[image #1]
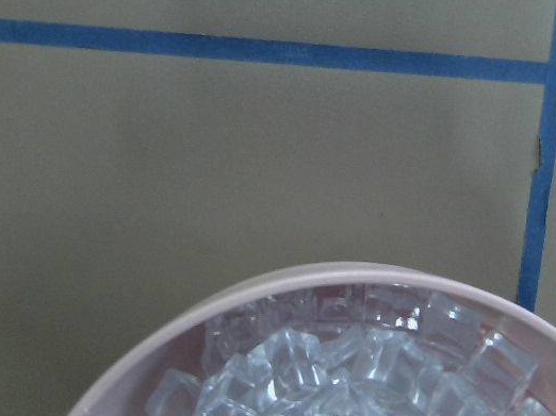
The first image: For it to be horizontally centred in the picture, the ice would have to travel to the left.
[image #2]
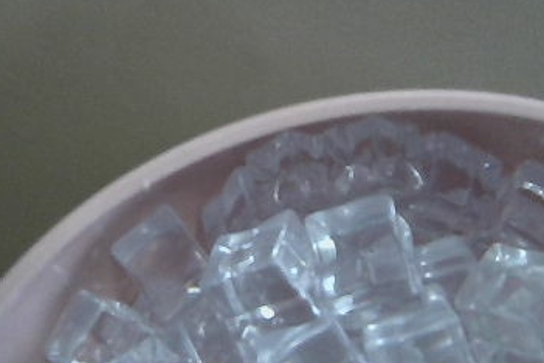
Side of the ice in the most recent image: left.
